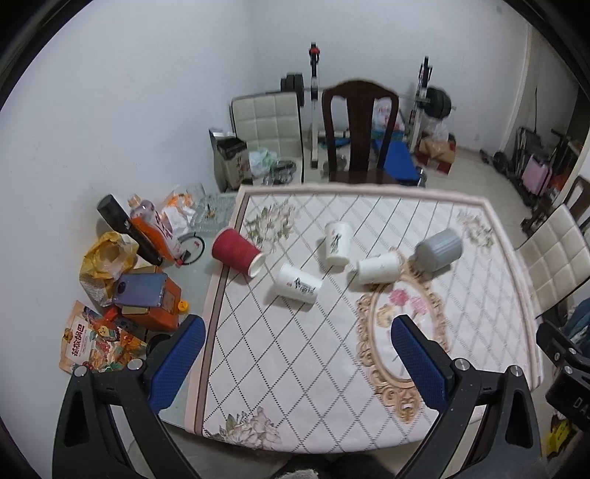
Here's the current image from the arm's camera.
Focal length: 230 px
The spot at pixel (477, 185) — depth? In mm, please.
about 1717 mm
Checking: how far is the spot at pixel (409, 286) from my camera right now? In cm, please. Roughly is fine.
about 47 cm
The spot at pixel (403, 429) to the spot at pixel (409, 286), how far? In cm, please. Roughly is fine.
about 32 cm
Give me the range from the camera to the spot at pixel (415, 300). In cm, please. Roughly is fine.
about 45 cm
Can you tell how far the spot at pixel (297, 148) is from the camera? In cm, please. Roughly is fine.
about 127 cm
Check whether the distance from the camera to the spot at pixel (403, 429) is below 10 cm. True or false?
false
